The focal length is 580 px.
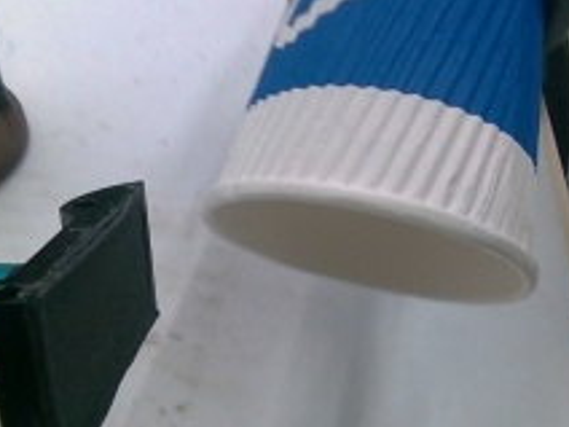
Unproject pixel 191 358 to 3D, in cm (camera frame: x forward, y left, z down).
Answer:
(20.8, 3.2, 5.1)

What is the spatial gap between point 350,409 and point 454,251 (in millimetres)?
111

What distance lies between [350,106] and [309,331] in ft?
0.425

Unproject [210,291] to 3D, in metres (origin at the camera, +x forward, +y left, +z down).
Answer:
(0.228, 0.028, 0.030)

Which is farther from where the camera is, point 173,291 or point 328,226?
point 173,291

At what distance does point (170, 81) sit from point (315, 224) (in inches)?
9.53

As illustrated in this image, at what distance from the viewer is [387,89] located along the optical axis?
0.105m

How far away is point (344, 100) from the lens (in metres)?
0.105

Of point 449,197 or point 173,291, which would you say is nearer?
point 449,197

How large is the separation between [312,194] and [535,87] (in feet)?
0.191

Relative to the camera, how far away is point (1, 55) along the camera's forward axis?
33.8 centimetres

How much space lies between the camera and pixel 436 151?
0.100 meters

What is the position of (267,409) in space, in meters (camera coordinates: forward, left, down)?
(0.195, 0.006, 0.065)

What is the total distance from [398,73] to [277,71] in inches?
1.01

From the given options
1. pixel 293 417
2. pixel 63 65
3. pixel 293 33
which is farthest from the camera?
pixel 63 65

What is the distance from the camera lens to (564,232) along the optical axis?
25.9 centimetres

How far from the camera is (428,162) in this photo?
0.098 m

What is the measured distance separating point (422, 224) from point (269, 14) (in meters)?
0.325

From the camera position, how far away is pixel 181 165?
279 mm

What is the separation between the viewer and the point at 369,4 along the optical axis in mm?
114

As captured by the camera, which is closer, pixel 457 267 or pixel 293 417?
pixel 457 267

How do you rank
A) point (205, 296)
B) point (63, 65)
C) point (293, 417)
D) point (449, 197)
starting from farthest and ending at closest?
point (63, 65), point (205, 296), point (293, 417), point (449, 197)

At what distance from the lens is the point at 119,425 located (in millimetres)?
189
